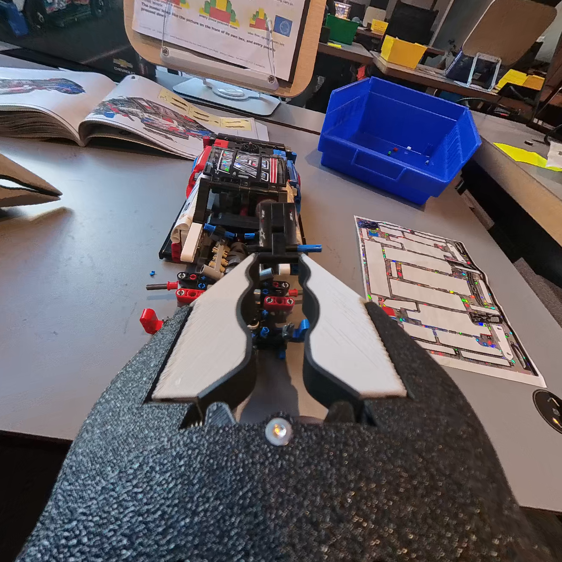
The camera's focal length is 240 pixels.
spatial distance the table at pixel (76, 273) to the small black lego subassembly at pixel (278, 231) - 17.4 cm
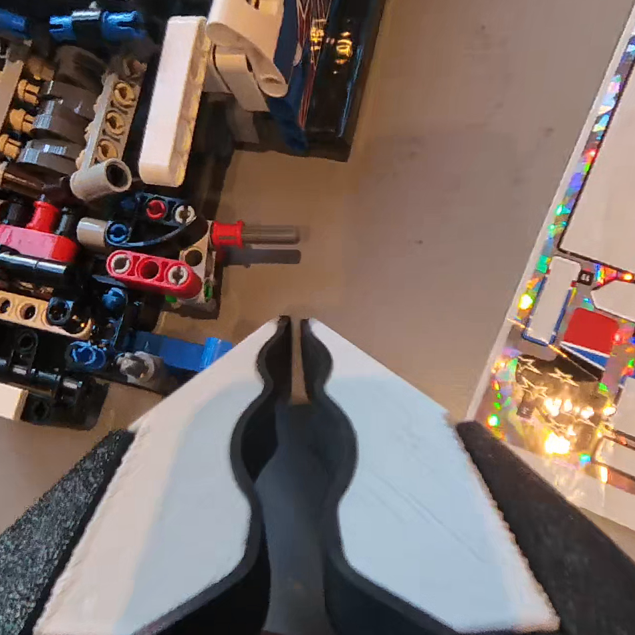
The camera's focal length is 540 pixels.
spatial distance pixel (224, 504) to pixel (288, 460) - 7.0 cm
